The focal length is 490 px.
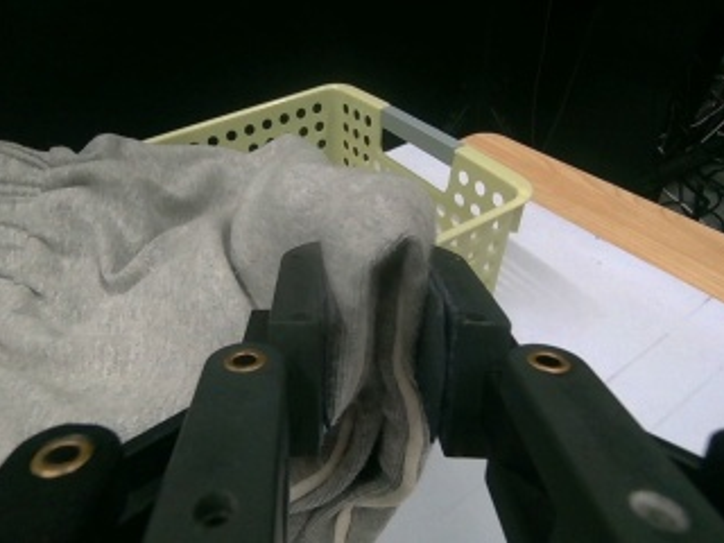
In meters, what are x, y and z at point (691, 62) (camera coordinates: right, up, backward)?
(0.793, 0.506, -1.236)

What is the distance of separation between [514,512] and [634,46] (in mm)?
1410

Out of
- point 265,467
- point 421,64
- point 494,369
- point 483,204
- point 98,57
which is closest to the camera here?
point 265,467

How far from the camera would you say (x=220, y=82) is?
0.775 meters

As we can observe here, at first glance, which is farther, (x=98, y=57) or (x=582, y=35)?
(x=582, y=35)

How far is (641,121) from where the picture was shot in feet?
4.339

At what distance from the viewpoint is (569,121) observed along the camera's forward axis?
52.08 inches

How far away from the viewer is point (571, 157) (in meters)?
1.386

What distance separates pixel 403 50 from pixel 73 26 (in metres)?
0.693

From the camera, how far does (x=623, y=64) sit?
1228 mm

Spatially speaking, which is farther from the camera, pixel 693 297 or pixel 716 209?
pixel 716 209

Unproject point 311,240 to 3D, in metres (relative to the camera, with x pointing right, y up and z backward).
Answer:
(-0.012, 0.007, -0.118)

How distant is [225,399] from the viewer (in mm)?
62

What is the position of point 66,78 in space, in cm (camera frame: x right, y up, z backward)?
(-38.1, 25.0, -60.5)

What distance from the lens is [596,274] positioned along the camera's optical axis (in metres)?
0.336

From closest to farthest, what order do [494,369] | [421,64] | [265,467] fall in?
[265,467]
[494,369]
[421,64]

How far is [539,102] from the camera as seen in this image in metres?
1.295

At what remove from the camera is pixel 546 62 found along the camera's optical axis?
4.027 ft

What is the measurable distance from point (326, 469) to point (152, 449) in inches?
1.58

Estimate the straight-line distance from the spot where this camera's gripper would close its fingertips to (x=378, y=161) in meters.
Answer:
0.283

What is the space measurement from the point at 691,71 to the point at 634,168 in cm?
28.2

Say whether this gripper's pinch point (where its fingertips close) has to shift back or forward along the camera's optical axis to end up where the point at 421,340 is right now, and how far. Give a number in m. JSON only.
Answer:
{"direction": "back", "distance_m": 0.020}

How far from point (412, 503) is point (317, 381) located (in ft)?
0.583

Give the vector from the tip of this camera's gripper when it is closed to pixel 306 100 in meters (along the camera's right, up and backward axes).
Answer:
(-0.045, 0.141, -0.273)

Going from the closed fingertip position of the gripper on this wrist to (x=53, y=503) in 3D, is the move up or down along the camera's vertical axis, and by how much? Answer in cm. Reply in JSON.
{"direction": "down", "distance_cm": 1.8}

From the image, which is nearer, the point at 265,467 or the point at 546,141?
the point at 265,467

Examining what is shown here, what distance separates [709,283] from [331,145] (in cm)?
29.7
